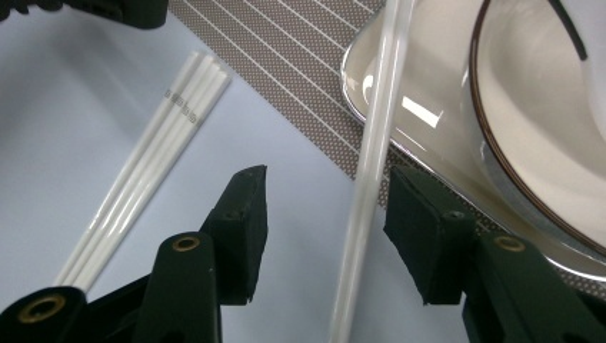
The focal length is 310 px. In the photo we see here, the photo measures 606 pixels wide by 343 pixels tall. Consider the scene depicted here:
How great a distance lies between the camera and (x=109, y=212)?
204 millimetres

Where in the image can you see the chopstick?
[372,165]

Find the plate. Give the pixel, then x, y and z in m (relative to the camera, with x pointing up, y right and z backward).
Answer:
(422, 122), at (0.024, 0.059, -0.153)

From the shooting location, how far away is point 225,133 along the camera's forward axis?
18.9 cm

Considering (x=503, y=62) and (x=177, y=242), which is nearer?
(x=177, y=242)

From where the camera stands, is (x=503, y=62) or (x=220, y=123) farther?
(x=220, y=123)

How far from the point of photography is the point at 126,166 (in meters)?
0.203

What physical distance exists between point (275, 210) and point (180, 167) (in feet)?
0.229

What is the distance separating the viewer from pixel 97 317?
0.200 feet

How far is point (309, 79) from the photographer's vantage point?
177 mm

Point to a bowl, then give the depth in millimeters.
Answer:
(543, 107), 128 millimeters

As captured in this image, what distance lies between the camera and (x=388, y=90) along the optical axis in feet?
0.491

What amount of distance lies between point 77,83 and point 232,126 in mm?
143

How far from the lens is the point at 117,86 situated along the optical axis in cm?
22.2

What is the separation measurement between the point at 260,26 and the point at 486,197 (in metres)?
0.158

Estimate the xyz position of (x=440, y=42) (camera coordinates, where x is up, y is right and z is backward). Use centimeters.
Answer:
(6.5, 7.0, -15.6)

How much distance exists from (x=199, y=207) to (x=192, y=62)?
0.303 ft

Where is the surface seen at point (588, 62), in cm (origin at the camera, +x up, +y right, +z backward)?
(3.4, 8.8, -9.5)

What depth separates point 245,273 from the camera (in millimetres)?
76

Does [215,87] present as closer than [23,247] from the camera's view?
Yes
